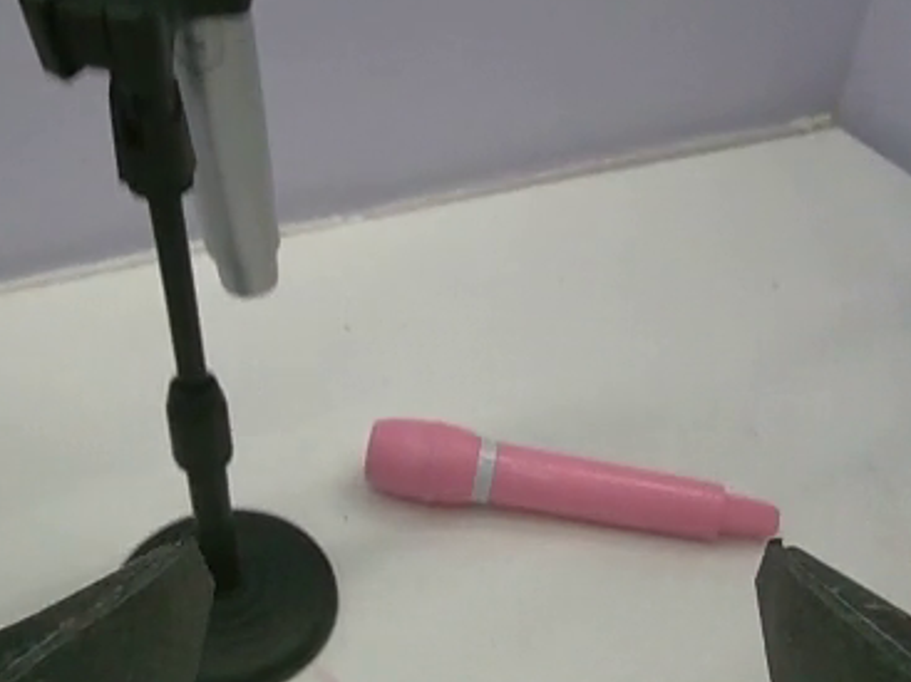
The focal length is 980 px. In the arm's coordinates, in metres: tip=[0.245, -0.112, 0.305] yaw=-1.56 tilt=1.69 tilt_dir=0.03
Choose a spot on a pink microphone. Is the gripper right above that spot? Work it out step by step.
Pink microphone: pixel (435, 462)
Going straight down, the gripper lands: below the image
Offset right in the image ≈ -0.011 m
Offset up in the image ≈ 0.284 m
Image right, in the arm's axes = (cos(yaw), sin(yaw)) = (cos(-1.56), sin(-1.56)) = (0.011, -1.000)
Image up, in the arm's axes = (-sin(yaw), cos(yaw)) = (1.000, 0.011)
Move = offset right · image right + offset up · image up = -0.011 · (0.011, -1.000) + 0.284 · (1.000, 0.011) = (0.284, 0.014) m
New position = tip + move = (0.245, -0.112) + (0.284, 0.014) = (0.529, -0.098) m
Distance to move = √(0.284² + 0.014²) = 0.284 m
Lined up (within 0.02 m)? 0.284 ≥ 0.02, so no
